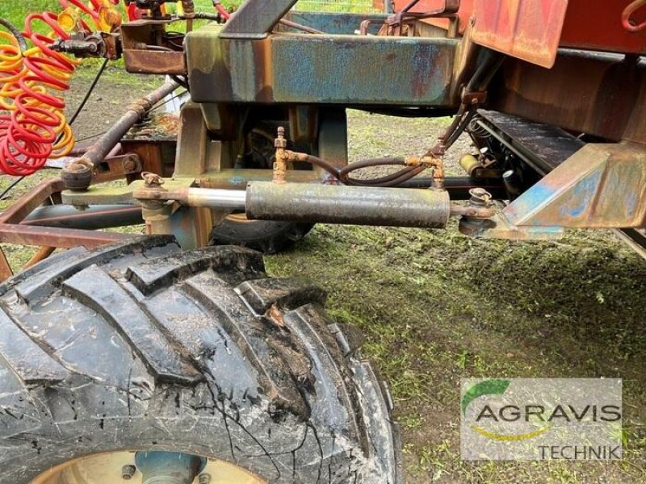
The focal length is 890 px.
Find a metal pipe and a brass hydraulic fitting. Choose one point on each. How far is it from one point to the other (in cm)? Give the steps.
Metal pipe: at (347, 204), depth ≈ 172.7 cm
Brass hydraulic fitting: at (280, 157), depth ≈ 179.3 cm
Difference in the image plane ≈ 16.6 cm
Depth difference = 179.3 - 172.7 = 6.6 cm
Total distance = sqrt(difference in the image plane^2 + depth difference^2) = sqrt(16.6^2 + 6.6^2) = 17.9 cm
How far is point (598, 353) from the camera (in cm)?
260.5
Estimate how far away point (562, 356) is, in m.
2.59
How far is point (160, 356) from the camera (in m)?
1.53
